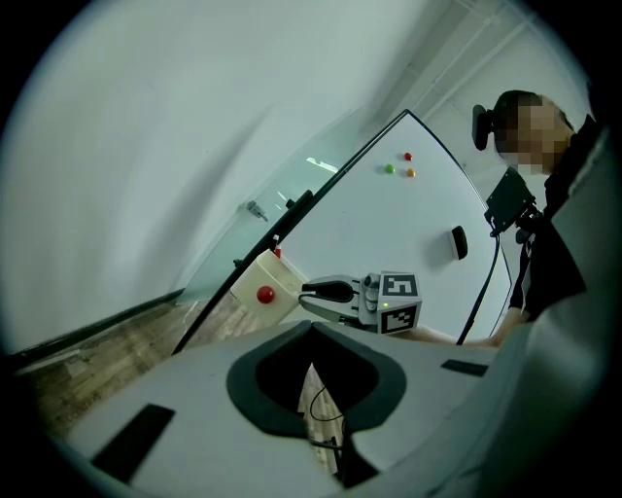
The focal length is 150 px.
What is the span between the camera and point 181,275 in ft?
2.69

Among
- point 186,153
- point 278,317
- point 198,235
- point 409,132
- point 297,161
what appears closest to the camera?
point 278,317

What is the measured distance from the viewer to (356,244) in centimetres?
36.3

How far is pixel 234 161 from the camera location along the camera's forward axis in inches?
22.62

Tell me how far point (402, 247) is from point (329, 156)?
1092 mm

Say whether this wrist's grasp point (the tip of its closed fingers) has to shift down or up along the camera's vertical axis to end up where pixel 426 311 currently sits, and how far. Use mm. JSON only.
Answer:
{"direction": "down", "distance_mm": 148}

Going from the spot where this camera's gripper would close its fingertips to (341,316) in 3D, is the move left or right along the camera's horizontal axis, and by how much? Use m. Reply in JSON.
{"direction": "right", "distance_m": 0.043}

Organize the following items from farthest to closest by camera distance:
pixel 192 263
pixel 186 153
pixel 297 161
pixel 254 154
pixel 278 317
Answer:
pixel 297 161
pixel 192 263
pixel 254 154
pixel 186 153
pixel 278 317

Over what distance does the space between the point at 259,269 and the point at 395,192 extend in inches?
16.04

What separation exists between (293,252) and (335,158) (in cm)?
116.7

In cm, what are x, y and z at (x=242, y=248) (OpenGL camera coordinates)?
(-50.1, -0.1, -104.6)

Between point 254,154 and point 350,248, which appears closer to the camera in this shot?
point 350,248

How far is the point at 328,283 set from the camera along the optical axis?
10.46 inches

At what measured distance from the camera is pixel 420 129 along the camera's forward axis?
382mm

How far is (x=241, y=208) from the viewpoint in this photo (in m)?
0.95

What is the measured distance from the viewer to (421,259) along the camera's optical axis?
37.2 cm

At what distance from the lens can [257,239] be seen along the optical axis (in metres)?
1.07

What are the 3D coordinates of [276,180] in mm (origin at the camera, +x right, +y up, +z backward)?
(-238, 497, -1001)

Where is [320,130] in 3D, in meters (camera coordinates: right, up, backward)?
(0.085, 0.904, -0.946)

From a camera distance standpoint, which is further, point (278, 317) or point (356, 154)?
point (356, 154)

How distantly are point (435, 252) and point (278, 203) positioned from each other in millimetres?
978

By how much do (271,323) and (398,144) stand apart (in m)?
0.61

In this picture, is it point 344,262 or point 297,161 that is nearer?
point 344,262

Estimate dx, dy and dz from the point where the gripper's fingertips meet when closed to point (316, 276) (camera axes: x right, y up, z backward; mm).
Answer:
(10, -17, -247)

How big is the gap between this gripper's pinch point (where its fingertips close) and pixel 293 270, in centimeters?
24.7

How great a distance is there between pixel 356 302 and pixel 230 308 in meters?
1.61

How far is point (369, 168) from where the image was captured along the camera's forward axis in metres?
0.37
